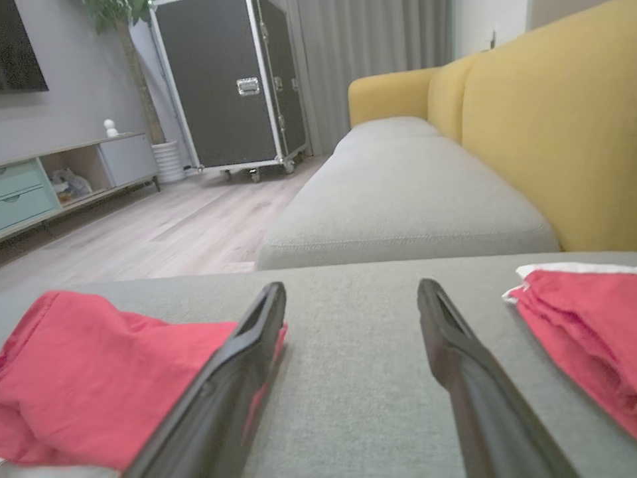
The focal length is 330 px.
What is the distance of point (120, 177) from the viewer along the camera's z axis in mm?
2572

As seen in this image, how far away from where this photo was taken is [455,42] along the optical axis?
2.925 metres

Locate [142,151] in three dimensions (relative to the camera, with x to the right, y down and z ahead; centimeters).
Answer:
(-140.8, -70.3, 281.0)

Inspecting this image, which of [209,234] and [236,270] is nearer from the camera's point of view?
[236,270]

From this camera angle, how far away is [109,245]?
6.057ft

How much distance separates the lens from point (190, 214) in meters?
2.165

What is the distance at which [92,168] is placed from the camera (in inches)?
98.32

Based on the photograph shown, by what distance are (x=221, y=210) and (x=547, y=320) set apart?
6.865 feet

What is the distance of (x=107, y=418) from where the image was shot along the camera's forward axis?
0.193 meters

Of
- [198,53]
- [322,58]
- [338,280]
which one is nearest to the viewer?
[338,280]

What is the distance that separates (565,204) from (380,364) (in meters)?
0.518

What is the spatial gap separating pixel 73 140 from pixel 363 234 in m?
2.895

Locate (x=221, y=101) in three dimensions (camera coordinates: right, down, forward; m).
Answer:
(-0.697, -0.994, 2.529)

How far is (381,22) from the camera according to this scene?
3107mm

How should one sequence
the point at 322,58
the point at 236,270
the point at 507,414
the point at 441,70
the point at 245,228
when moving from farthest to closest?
the point at 322,58 > the point at 441,70 > the point at 245,228 > the point at 236,270 > the point at 507,414

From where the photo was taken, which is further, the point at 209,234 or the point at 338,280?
the point at 209,234

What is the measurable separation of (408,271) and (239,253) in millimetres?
1180

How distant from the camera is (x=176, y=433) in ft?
0.201

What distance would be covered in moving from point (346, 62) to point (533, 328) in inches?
139.46

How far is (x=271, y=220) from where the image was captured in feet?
5.976

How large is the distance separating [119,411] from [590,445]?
0.889 ft

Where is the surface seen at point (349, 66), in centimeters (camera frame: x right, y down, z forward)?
(30.6, -167.1, 329.4)

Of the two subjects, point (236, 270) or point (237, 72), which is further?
point (237, 72)
